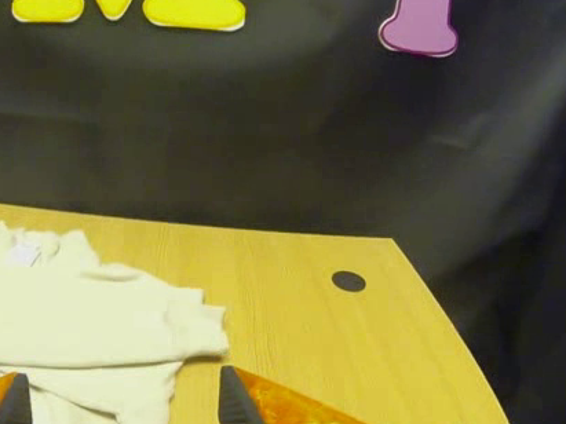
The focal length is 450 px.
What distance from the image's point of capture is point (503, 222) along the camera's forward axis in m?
0.873

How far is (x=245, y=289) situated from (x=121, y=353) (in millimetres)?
227

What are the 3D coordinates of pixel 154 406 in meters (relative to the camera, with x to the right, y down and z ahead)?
(-0.104, 0.211, 0.367)

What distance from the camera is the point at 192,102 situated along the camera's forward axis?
0.657 m

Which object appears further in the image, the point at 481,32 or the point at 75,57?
the point at 481,32

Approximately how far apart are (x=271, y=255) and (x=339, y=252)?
0.127m

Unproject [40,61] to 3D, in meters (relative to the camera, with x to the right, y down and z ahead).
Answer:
(-0.366, -0.272, 0.572)

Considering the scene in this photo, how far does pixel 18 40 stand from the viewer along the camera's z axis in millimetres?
547

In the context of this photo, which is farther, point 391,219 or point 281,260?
point 391,219

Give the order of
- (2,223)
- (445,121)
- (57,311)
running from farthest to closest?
1. (445,121)
2. (2,223)
3. (57,311)

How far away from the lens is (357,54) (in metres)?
0.673

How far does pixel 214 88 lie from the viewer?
654 mm

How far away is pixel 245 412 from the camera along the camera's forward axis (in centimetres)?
12.7

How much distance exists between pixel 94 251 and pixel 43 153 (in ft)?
0.747

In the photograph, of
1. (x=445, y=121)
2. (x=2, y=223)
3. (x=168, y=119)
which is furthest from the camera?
(x=445, y=121)

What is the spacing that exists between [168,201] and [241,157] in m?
0.151

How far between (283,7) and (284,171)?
0.303 m

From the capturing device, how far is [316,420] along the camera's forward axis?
123mm

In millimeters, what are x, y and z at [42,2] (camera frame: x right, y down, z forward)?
(-347, -373, 529)

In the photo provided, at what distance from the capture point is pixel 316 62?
2.186 feet

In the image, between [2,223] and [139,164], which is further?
[139,164]

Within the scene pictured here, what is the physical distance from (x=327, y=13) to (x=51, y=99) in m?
0.473

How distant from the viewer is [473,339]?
38.19 inches
